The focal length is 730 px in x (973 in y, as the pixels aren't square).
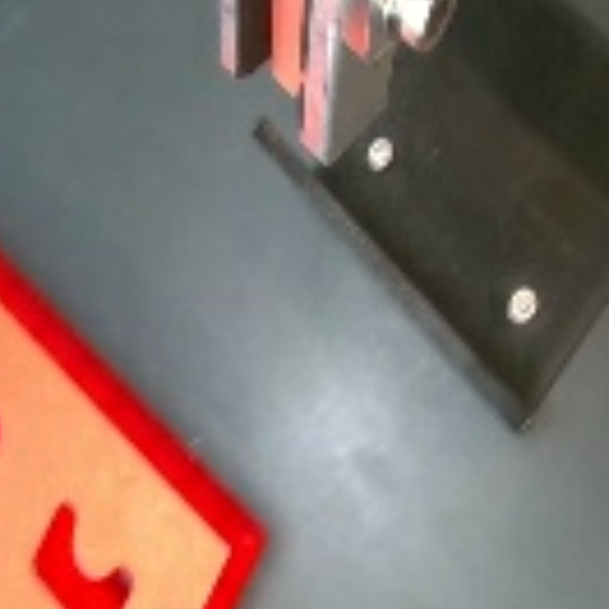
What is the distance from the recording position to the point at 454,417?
307 mm

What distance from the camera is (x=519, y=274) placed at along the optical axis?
29.8cm

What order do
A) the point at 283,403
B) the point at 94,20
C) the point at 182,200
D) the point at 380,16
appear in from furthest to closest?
the point at 94,20, the point at 182,200, the point at 283,403, the point at 380,16

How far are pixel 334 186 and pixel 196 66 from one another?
89mm

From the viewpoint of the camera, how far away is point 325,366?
0.32 meters

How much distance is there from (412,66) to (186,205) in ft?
0.38

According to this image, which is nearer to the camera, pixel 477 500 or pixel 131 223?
pixel 477 500

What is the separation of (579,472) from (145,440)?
0.572 ft

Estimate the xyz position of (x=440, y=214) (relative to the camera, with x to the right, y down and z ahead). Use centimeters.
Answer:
(5.7, -2.9, 30.8)

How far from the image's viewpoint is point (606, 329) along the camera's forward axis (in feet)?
0.97

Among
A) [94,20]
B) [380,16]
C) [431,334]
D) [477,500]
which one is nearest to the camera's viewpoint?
[380,16]

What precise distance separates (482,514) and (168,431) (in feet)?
0.46

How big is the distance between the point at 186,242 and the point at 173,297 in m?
0.02

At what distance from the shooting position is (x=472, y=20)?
29.9 centimetres

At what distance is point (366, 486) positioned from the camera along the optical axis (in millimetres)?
314

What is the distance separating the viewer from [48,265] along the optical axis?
1.194 feet

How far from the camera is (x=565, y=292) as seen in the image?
11.53 inches

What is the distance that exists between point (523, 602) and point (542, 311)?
0.279 ft

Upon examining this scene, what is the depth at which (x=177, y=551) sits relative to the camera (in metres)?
0.28

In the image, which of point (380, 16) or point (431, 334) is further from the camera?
point (431, 334)

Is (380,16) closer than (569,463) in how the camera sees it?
Yes

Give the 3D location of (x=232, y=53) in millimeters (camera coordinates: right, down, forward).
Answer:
(-14, -38, 141)

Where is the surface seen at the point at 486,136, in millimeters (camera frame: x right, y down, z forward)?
(76, -54, 306)
